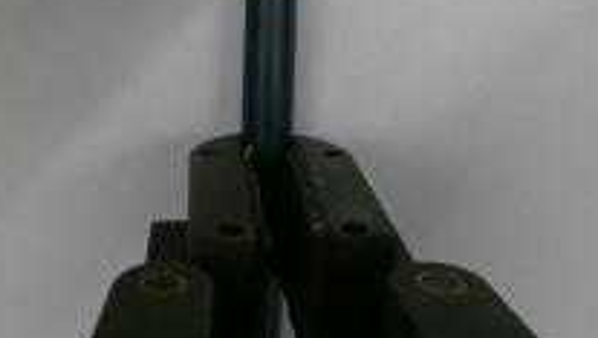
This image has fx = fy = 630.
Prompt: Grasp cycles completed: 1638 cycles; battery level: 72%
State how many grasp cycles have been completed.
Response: 1638 grasp cycles have been completed.

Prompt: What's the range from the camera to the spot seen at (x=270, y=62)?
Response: 94 millimetres.

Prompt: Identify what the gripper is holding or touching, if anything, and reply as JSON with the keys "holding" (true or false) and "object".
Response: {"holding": true, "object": "dark blue rod"}

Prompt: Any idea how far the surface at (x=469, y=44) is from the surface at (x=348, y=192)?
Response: 38 millimetres.

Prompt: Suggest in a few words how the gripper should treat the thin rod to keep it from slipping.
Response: Grip firmly, keep it aligned

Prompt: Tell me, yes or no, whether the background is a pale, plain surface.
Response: Yes, the background is a plain, pale grey surface.

